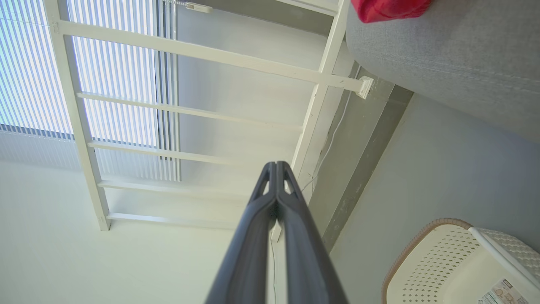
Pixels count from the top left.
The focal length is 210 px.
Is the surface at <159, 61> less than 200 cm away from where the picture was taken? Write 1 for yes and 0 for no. 1
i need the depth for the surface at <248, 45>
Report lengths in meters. 0.841 m
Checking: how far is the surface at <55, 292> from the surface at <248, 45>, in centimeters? 133.6 cm
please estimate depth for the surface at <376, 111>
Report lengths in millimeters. 648 mm
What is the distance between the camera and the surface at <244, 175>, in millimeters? 1140 mm
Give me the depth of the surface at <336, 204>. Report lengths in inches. 32.4 in
